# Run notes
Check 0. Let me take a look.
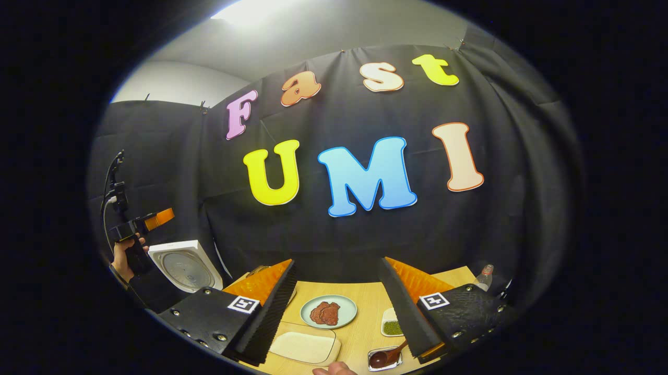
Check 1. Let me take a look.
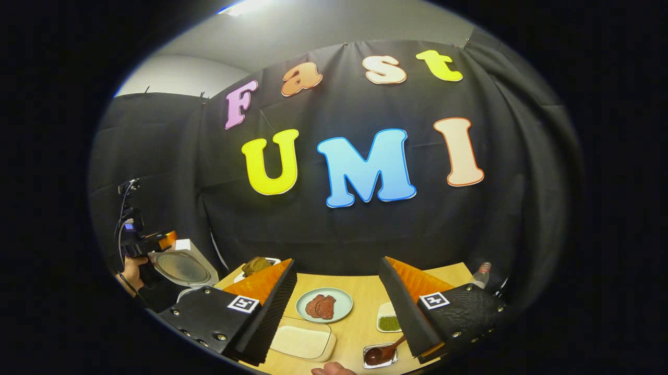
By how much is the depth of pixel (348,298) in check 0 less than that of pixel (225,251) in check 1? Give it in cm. 34.2
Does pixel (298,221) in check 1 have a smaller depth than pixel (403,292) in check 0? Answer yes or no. No
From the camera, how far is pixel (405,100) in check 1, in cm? 55.9
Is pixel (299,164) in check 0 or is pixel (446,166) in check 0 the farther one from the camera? pixel (299,164) in check 0
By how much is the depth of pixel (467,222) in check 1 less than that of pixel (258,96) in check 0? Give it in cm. 23.2
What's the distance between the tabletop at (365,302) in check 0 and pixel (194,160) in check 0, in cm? 125.9
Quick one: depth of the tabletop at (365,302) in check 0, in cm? 48.0
